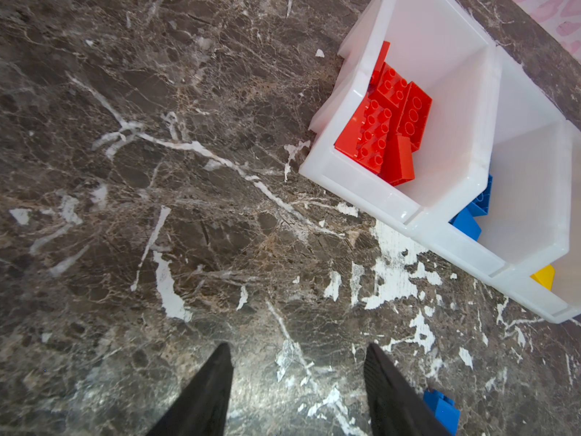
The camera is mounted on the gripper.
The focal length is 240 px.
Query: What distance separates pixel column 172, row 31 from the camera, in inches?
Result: approximately 7.7 inches
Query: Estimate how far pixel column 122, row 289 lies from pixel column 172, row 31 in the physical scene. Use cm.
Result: approximately 18.5 centimeters
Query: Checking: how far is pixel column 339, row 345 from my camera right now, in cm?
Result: approximately 21.2 centimeters
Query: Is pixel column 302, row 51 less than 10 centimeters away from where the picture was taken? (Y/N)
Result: N
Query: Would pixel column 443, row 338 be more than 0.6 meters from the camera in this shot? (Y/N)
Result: N
